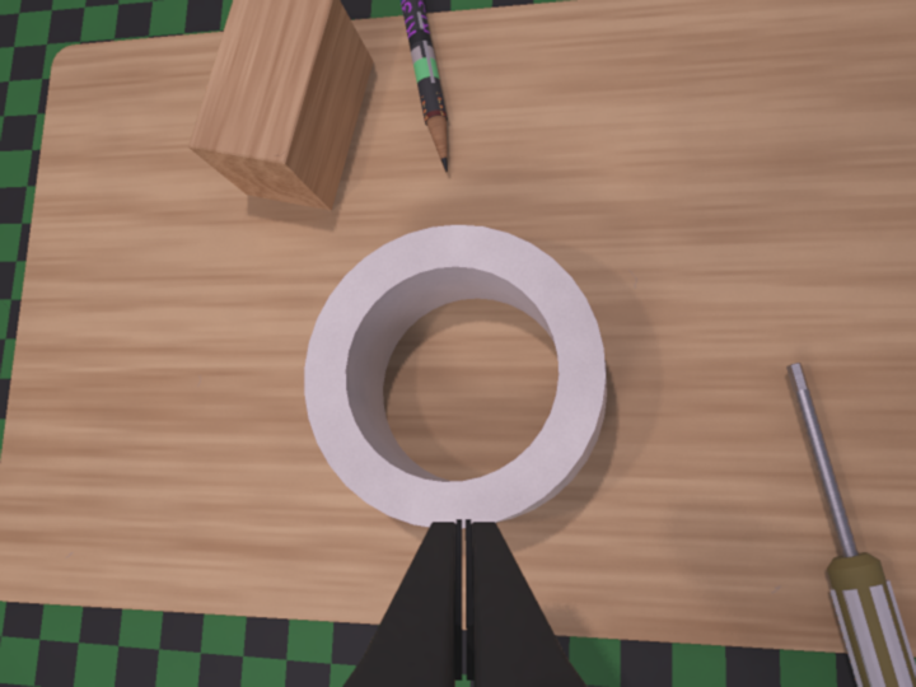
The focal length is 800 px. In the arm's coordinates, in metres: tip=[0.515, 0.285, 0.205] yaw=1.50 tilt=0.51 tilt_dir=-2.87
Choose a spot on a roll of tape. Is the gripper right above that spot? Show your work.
Roll of tape: at (374, 333)
Spot straight below the gripper: (525, 523)
Error right in the picture ~ -0.053 m
Error up in the picture ~ 0.071 m
Picture right, in the arm's axes = (cos(yaw), sin(yaw)) = (cos(1.50), sin(1.50)) = (0.071, 0.997)
Picture up, in the arm's axes = (-sin(yaw), cos(yaw)) = (-0.997, 0.071)
Move = error right * picture right + error up * picture up = -0.053 * (0.071, 0.997) + 0.071 * (-0.997, 0.071) = (-0.075, -0.048) m
Target = tip + move = (0.515, 0.285) + (-0.075, -0.048) = (0.440, 0.237) m
Distance to move = sqrt((-0.075)**2 + (-0.048)**2) = 0.089 m
Lined up (within 0.02 m)? 0.089 >= 0.02, so no
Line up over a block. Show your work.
Block: at (284, 99)
Spot straight below the gripper: (525, 523)
Error right in the picture ~ -0.083 m
Error up in the picture ~ 0.159 m
Picture right, in the arm's axes = (cos(yaw), sin(yaw)) = (cos(1.50), sin(1.50)) = (0.071, 0.997)
Picture up, in the arm's axes = (-sin(yaw), cos(yaw)) = (-0.997, 0.071)
Move = error right * picture right + error up * picture up = -0.083 * (0.071, 0.997) + 0.159 * (-0.997, 0.071) = (-0.164, -0.071) m
Target = tip + move = (0.515, 0.285) + (-0.164, -0.071) = (0.351, 0.214) m
Distance to move = sqrt((-0.164)**2 + (-0.071)**2) = 0.179 m
Lined up already (within 0.02 m)? 0.179 >= 0.02, so no
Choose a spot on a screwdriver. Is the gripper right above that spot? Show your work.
Screwdriver: at (856, 575)
Spot straight below the gripper: (525, 523)
Error right in the picture ~ 0.114 m
Error up in the picture ~ -0.017 m
Picture right, in the arm's axes = (cos(yaw), sin(yaw)) = (cos(1.50), sin(1.50)) = (0.071, 0.997)
Picture up, in the arm's axes = (-sin(yaw), cos(yaw)) = (-0.997, 0.071)
Move = error right * picture right + error up * picture up = 0.114 * (0.071, 0.997) + (-0.017) * (-0.997, 0.071) = (0.025, 0.112) m
Target = tip + move = (0.515, 0.285) + (0.025, 0.112) = (0.540, 0.397) m
Distance to move = sqrt(0.025**2 + 0.112**2) = 0.115 m
Lined up (within 0.02 m)? 0.115 >= 0.02, so no
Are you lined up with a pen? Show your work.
Pen: at (426, 74)
Spot straight below the gripper: (525, 523)
Error right in the picture ~ -0.037 m
Error up in the picture ~ 0.189 m
Picture right, in the arm's axes = (cos(yaw), sin(yaw)) = (cos(1.50), sin(1.50)) = (0.071, 0.997)
Picture up, in the arm's axes = (-sin(yaw), cos(yaw)) = (-0.997, 0.071)
Move = error right * picture right + error up * picture up = -0.037 * (0.071, 0.997) + 0.189 * (-0.997, 0.071) = (-0.191, -0.023) m
Target = tip + move = (0.515, 0.285) + (-0.191, -0.023) = (0.324, 0.262) m
Distance to move = sqrt((-0.191)**2 + (-0.023)**2) = 0.192 m
Lined up (within 0.02 m)? 0.192 >= 0.02, so no
